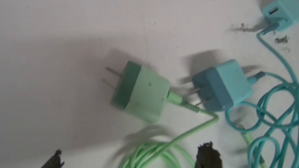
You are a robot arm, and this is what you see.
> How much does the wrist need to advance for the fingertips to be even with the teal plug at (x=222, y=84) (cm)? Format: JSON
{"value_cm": 7.8}
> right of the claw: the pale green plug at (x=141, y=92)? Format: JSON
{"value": true}
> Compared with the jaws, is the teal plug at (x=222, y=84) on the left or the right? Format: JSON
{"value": "right"}
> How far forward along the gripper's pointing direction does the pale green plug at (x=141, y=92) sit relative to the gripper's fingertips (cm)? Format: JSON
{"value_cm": 6.1}
